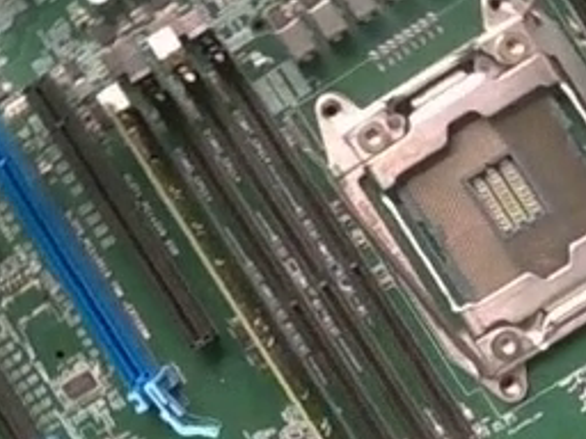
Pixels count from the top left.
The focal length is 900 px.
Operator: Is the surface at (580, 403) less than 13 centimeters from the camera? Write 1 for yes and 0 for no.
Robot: 0
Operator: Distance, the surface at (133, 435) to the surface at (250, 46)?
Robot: approx. 12 centimeters
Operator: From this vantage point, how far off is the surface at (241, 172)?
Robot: approx. 26 centimeters
